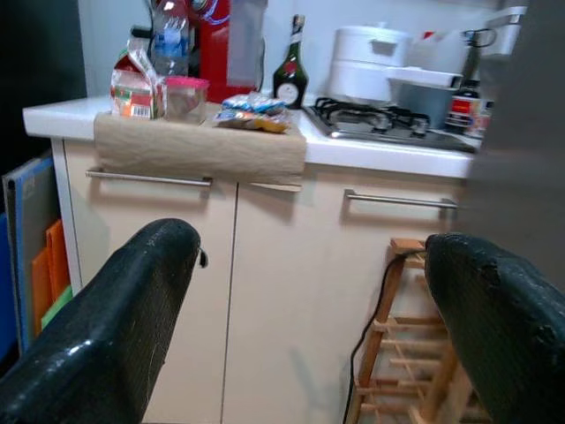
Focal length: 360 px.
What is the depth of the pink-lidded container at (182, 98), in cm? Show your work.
True span: about 6.4 cm
Opposite edges: (165, 97), (204, 101)
Apparent span = sqrt((204 - 165)^2 + (101 - 97)^2) = 39 px
Distance from the camera = focal length * true span / apparent span = 360 * 6.4 / 39 = 59.1 cm
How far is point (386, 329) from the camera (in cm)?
72.6
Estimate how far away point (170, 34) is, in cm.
65.5
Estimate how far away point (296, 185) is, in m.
0.604
